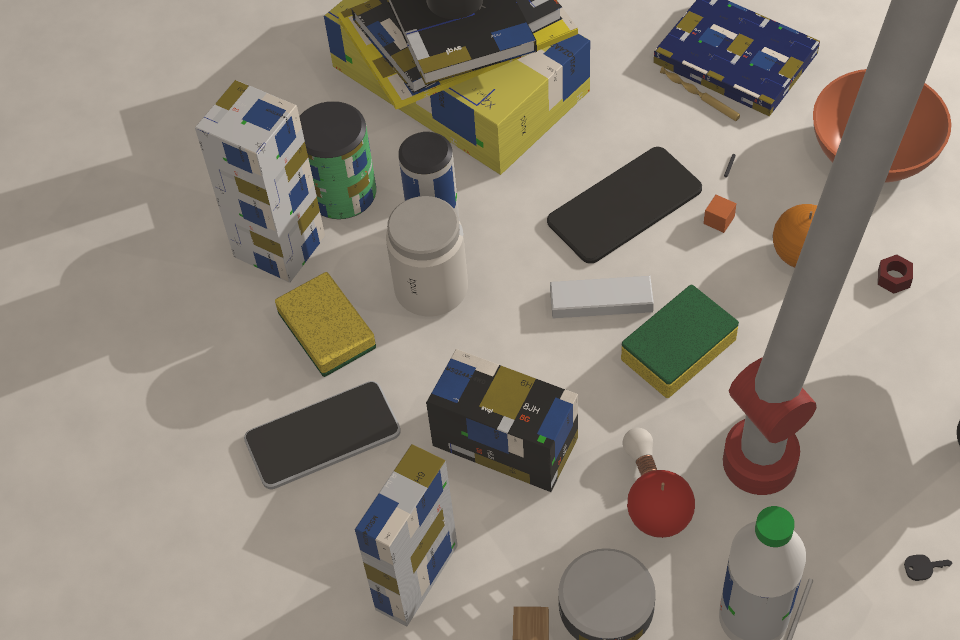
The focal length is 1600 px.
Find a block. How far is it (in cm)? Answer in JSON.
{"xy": [601, 297], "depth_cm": 159.7}
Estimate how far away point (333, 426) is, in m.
1.541
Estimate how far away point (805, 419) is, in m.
1.404
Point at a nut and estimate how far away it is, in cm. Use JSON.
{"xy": [897, 266], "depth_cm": 161.2}
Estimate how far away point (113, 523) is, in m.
1.505
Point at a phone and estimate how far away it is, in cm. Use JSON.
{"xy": [624, 204], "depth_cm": 167.2}
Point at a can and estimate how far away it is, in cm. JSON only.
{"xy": [339, 158], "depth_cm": 160.3}
